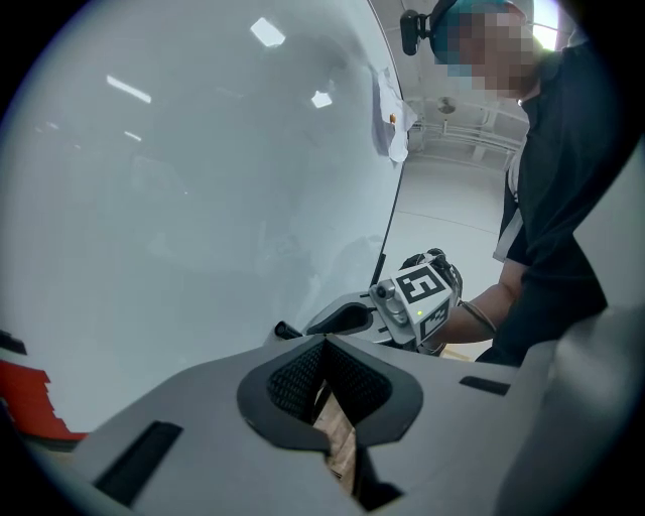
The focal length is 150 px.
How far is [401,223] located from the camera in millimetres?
1931

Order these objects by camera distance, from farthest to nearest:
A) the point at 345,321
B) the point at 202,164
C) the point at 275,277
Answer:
1. the point at 345,321
2. the point at 275,277
3. the point at 202,164

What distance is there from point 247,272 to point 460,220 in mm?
2403

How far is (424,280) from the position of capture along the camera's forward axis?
0.182m

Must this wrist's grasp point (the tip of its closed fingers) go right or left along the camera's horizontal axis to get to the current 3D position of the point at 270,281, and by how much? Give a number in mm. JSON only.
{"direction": "left", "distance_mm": 66}

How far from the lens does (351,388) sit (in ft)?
0.238

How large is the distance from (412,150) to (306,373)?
2.931m

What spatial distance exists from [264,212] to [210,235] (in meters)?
0.056

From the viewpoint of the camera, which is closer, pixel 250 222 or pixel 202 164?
pixel 202 164

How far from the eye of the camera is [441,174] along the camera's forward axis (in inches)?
69.09

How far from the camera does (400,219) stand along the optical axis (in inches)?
76.87

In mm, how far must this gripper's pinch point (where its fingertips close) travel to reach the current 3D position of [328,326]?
122

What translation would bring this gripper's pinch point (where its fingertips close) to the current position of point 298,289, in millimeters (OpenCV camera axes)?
(-40, -10, 101)

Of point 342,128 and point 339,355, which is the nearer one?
point 339,355

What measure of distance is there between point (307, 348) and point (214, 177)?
13.7cm

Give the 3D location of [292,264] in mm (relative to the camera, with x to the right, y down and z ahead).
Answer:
(-37, 7, 190)

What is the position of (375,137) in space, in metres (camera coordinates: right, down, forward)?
(0.125, -0.284, 0.288)

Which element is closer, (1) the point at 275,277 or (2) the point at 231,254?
(2) the point at 231,254

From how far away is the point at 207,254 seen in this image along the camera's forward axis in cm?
10.4

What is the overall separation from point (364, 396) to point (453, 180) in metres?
2.756

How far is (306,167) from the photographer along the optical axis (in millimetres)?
167

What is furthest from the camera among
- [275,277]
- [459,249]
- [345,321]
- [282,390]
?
[459,249]

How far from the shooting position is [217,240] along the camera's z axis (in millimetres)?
108

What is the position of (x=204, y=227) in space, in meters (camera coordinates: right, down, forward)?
(-0.089, -0.024, 0.097)

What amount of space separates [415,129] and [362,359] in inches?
102.46

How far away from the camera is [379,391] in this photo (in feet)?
0.182

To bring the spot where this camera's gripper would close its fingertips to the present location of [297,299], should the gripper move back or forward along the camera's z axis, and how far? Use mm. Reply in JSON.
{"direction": "forward", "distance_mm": 105}
